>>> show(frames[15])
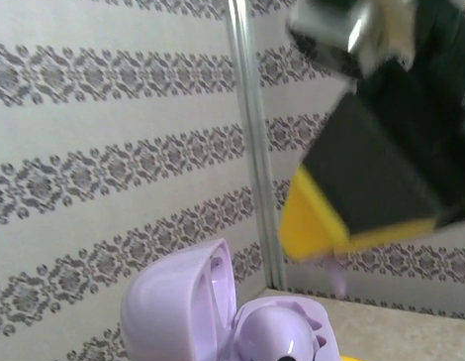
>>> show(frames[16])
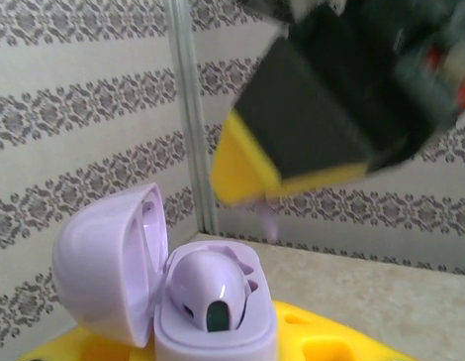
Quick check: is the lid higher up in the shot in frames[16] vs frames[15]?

yes

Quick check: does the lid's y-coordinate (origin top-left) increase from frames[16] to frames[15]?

yes

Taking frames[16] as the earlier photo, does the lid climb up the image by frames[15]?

no

